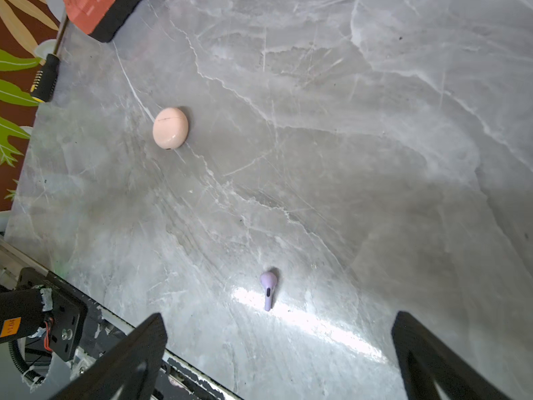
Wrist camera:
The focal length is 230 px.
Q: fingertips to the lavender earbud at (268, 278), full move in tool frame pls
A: 0.7 centimetres left, 6.5 centimetres down, 9.1 centimetres forward
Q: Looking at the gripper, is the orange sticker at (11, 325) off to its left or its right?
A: left
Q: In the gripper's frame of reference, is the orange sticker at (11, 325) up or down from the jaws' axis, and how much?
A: 19.3 centimetres down
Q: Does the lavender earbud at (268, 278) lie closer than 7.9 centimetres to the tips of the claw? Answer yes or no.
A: no
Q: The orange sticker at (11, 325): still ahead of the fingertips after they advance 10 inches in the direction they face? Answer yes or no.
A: no
